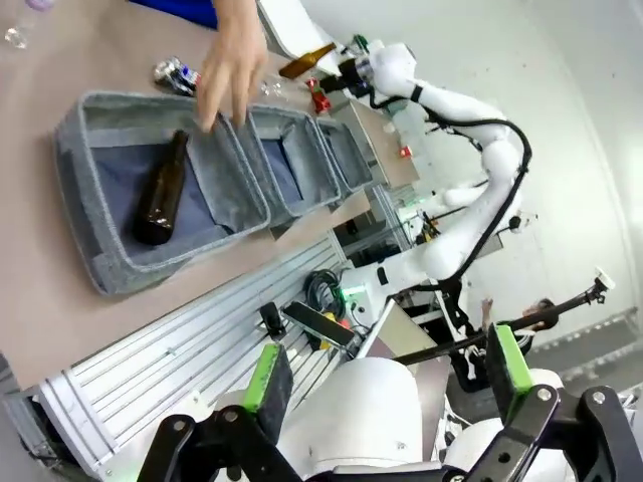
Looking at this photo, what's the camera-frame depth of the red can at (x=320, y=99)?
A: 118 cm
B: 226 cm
A

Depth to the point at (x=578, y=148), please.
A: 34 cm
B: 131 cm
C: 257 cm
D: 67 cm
C

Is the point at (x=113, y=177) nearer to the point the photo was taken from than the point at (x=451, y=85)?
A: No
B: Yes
B

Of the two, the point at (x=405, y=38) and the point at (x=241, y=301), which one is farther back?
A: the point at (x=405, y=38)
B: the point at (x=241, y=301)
A

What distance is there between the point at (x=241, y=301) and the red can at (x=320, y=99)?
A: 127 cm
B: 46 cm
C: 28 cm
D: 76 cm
D

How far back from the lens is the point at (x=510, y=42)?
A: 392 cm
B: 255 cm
B

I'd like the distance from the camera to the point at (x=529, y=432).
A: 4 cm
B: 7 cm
B

